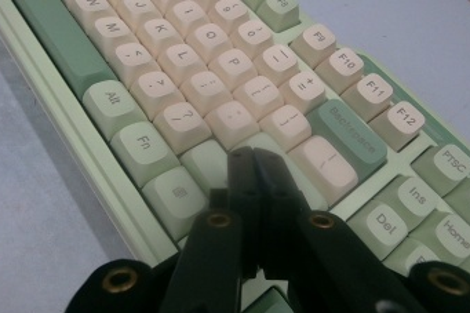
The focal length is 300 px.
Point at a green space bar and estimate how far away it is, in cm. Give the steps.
Location: (77, 58)
Opposite edges: (47, 51), (81, 29)
Size in the image = √((81 - 47)² + (51 - 29)²) = 40 px
Actual size ≈ 1.7 cm
Depth = focal length × actual size / size in the image = 300 × 1.7 / 40 = 12.8 cm
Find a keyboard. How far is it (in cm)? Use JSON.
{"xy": [172, 82], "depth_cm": 13.1}
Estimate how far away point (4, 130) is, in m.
0.130
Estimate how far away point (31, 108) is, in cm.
13.8
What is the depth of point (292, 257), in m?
0.074
